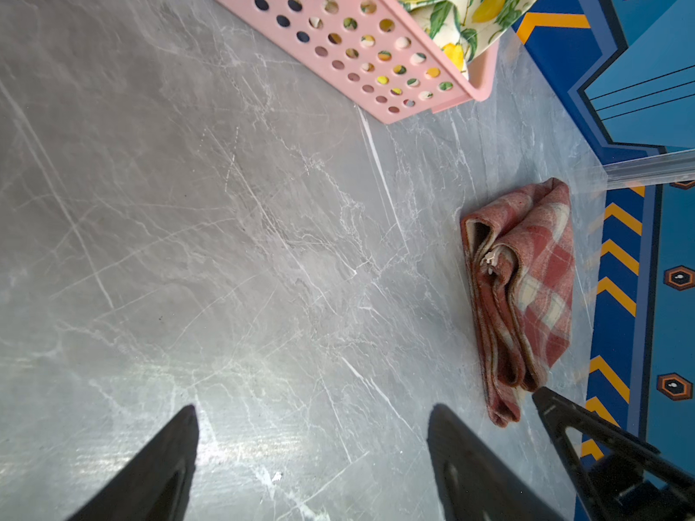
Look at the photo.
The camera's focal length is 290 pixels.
Operator: Which has the lower depth value, the grey marble table at <135, 226> or the pink basket at <364, 67>? Format: JSON
Robot: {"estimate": "grey marble table"}
Operator: camera to the plaid skirt at <536, 289> distance pls
(Unit: meters) Format: JSON
Robot: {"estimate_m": 0.391}
Operator: Could you estimate how far the lemon-print skirt at <455, 27> is from the camera? (Unit: meters) Format: JSON
Robot: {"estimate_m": 0.176}
Operator: Estimate the camera's range to the point at <656, 212>. (Unit: meters) Format: JSON
Robot: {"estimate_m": 0.698}
Operator: The point at <618, 372> is how far from the camera? (Unit: meters) Format: JSON
Robot: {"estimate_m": 0.685}
